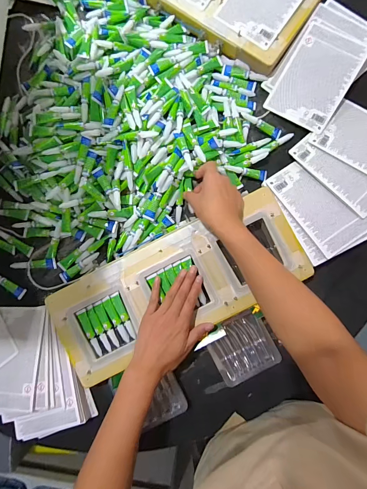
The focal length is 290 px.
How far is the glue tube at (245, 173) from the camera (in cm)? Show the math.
Endpoints: (223, 167), (266, 175)
True span ≈ 7.8 cm
Apparent span = sqrt((266 - 223)^2 + (175 - 167)^2) = 44 px
Distance from the camera = focal length * true span / apparent span = 290 * 7.8 / 44 = 51.4 cm
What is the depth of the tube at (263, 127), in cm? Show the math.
Endpoints: (240, 112), (280, 136)
True span ≈ 8.4 cm
Apparent span = sqrt((280 - 240)^2 + (136 - 112)^2) = 47 px
Distance from the camera = focal length * true span / apparent span = 290 * 8.4 / 47 = 51.8 cm
